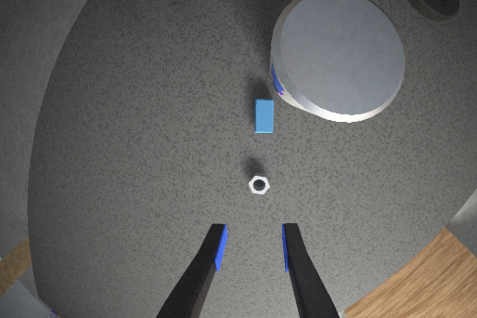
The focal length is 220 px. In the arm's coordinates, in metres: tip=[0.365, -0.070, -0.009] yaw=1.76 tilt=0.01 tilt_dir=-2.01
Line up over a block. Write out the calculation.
Block: pixel (264, 115)
Spot straight below the gripper: (258, 181)
Offset right in the picture ≈ 0.007 m
Offset up in the picture ≈ 0.070 m
Picture right, in the arm's axes = (cos(yaw), sin(yaw)) = (cos(1.76), sin(1.76)) = (-0.188, 0.982)
Picture up, in the arm's axes = (-sin(yaw), cos(yaw)) = (-0.982, -0.188)
Move = offset right × picture right + offset up × picture up = 0.007 × (-0.188, 0.982) + 0.070 × (-0.982, -0.188) = (-0.070, -0.006) m
New position = tip + move = (0.365, -0.070) + (-0.070, -0.006) = (0.295, -0.076) m
Distance to move = √((-0.070)² + (-0.006)²) = 0.070 m
Lined up already (within 0.02 m)? 0.070 ≥ 0.02, so no
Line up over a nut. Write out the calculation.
Nut: pixel (256, 188)
Spot straight below the gripper: (258, 181)
Offset right in the picture ≈ -0.003 m
Offset up in the picture ≈ -0.006 m
Picture right, in the arm's axes = (cos(yaw), sin(yaw)) = (cos(1.76), sin(1.76)) = (-0.188, 0.982)
Picture up, in the arm's axes = (-sin(yaw), cos(yaw)) = (-0.982, -0.188)
Move = offset right × picture right + offset up × picture up = -0.003 × (-0.188, 0.982) + (-0.006) × (-0.982, -0.188) = (0.006, -0.002) m
New position = tip + move = (0.365, -0.070) + (0.006, -0.002) = (0.371, -0.072) m
Distance to move = √(0.006² + (-0.002)²) = 0.006 m
Lined up already (within 0.02 m)? 0.006 < 0.02, so yes
